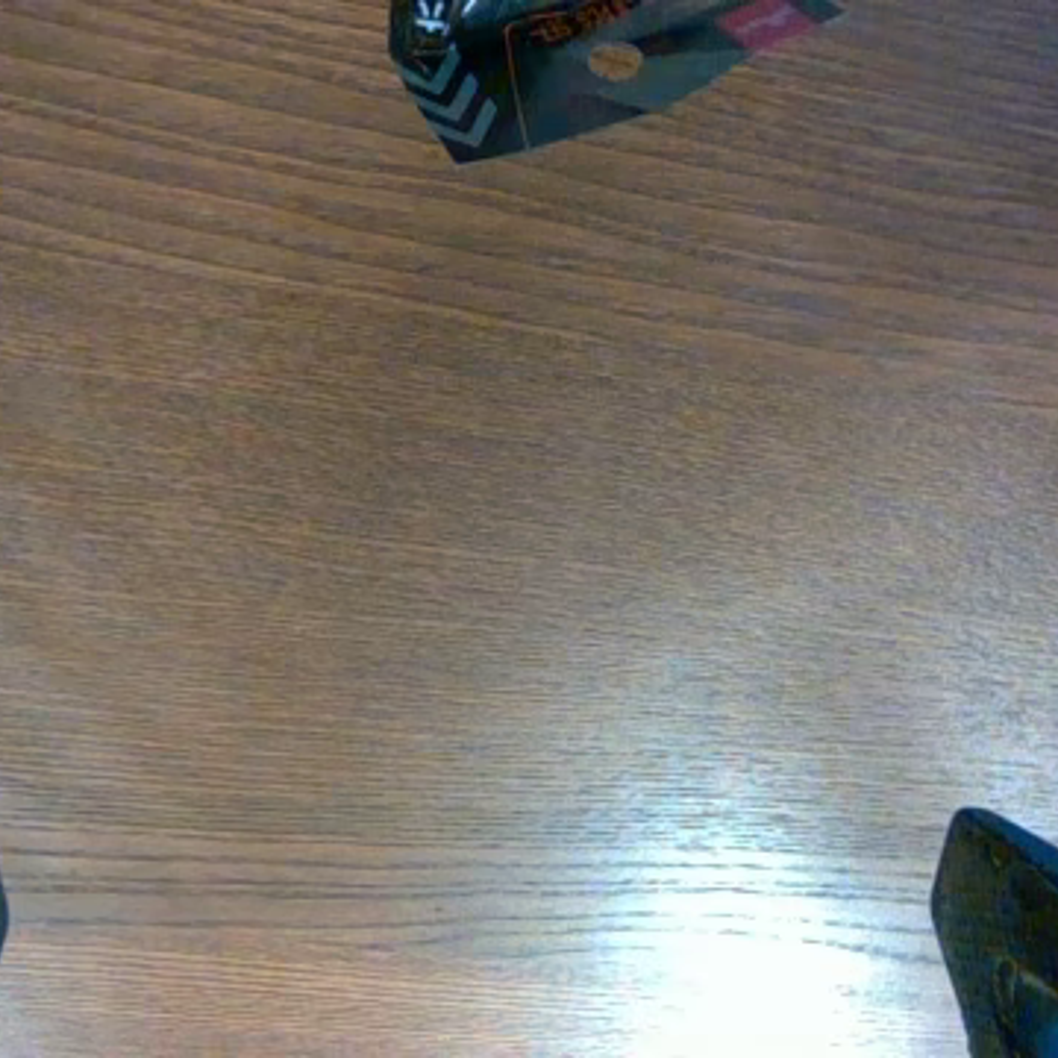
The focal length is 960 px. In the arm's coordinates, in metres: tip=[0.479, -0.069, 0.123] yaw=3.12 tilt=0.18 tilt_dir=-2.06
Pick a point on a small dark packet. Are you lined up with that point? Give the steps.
Small dark packet: pixel (527, 72)
Where the gripper would land: (426, 509)
Error right in the picture ≈ 0.017 m
Error up in the picture ≈ 0.088 m
Picture right, in the arm's axes = (cos(yaw), sin(yaw)) = (cos(3.12), sin(3.12)) = (-1.000, 0.022)
Picture up, in the arm's axes = (-sin(yaw), cos(yaw)) = (-0.022, -1.000)
Move = error right × picture right + error up × picture up = 0.017 × (-1.000, 0.022) + 0.088 × (-0.022, -1.000) = (-0.019, -0.088) m
Goal = tip + move = (0.479, -0.069) + (-0.019, -0.088) = (0.460, -0.157) m
Length of the move = √((-0.019)² + (-0.088)²) = 0.090 m
Lined up (within 0.02 m)? 0.090 ≥ 0.02, so no
